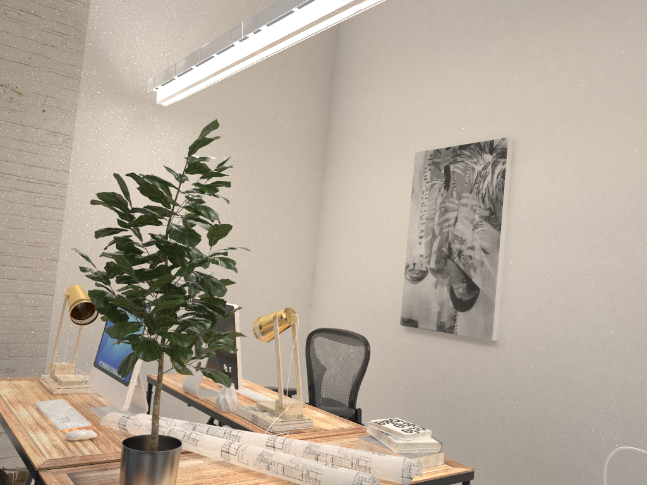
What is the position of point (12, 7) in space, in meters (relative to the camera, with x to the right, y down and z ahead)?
(-1.82, -1.43, 3.29)

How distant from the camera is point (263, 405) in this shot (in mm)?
2540

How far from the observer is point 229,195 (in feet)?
13.7

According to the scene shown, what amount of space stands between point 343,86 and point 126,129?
183cm

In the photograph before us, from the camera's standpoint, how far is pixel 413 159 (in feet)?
12.8

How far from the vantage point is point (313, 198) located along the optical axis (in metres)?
4.66

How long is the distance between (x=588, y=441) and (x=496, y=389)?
1.84 ft

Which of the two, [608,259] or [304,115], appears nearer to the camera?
[608,259]

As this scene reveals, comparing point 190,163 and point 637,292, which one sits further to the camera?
point 637,292

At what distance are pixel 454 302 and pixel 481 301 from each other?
19cm

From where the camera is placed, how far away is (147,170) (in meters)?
3.80

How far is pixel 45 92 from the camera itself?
341 centimetres

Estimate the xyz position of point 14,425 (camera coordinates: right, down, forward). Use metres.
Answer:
(-1.14, 0.64, 2.06)

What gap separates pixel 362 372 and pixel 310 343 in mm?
543

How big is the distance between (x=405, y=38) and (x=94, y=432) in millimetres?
3373

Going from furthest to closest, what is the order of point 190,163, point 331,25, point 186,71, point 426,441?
point 186,71 > point 331,25 > point 426,441 > point 190,163

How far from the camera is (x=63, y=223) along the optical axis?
11.4ft

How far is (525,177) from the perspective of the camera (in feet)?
10.5

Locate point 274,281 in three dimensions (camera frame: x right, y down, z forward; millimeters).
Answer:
(-388, 239, 4438)

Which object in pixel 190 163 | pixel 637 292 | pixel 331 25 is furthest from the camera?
pixel 637 292

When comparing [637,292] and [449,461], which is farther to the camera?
[637,292]

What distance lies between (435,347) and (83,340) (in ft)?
7.35

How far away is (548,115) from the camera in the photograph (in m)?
3.13
